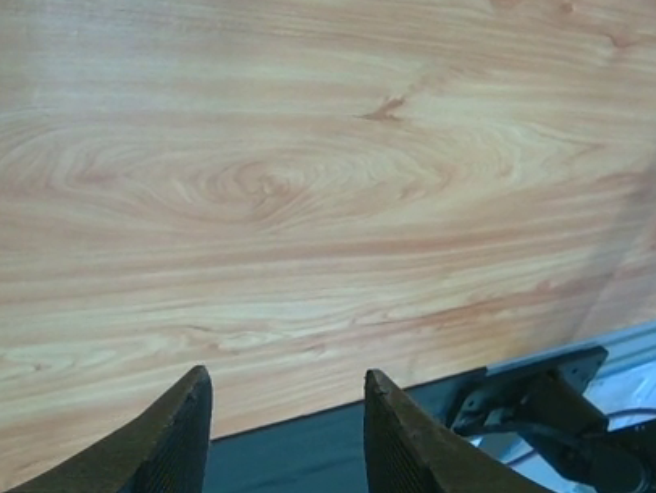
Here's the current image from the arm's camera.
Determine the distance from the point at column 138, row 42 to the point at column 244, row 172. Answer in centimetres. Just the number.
7.3
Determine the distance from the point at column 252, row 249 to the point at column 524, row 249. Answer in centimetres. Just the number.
21.9
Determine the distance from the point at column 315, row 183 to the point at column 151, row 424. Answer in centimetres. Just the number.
20.9
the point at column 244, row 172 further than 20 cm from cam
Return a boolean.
true
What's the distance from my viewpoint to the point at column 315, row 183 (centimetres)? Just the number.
30.1
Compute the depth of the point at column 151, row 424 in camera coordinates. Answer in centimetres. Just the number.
10.2
